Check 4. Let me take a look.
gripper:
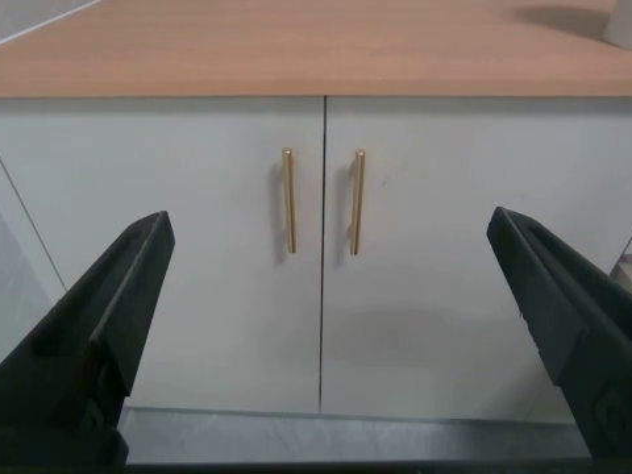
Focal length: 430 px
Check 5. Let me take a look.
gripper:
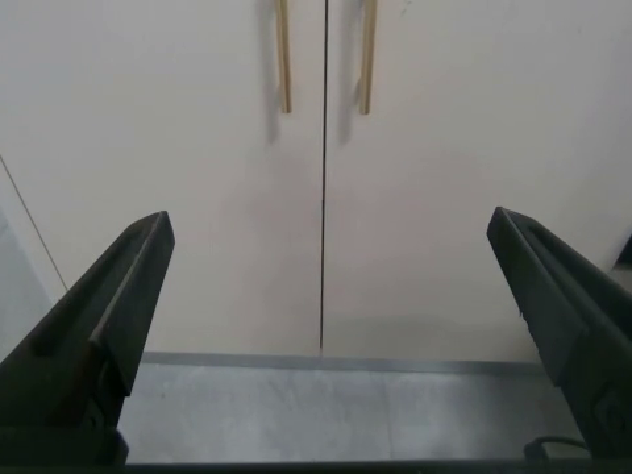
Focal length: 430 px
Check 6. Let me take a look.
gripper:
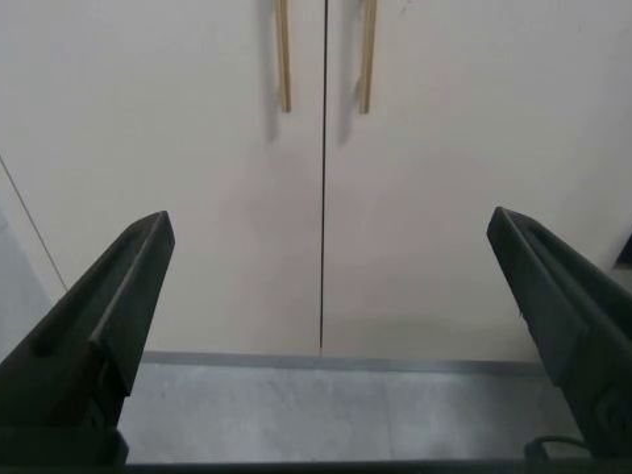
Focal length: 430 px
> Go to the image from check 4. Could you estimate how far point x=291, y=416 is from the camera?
38.3 inches
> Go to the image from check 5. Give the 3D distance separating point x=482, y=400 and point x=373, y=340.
10.6 inches
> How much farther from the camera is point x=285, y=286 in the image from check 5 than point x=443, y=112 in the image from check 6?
6.7 inches
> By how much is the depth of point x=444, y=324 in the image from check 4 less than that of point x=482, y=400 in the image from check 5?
4.6 inches
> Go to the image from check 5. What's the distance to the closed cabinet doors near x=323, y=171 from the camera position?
20.5 inches
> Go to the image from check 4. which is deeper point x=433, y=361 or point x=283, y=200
point x=433, y=361
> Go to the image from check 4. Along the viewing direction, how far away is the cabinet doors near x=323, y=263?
23.8 inches
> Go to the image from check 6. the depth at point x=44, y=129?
19.1 inches
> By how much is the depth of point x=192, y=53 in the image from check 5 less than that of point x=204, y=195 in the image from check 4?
4.0 inches
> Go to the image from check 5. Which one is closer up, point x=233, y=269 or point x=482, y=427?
point x=233, y=269
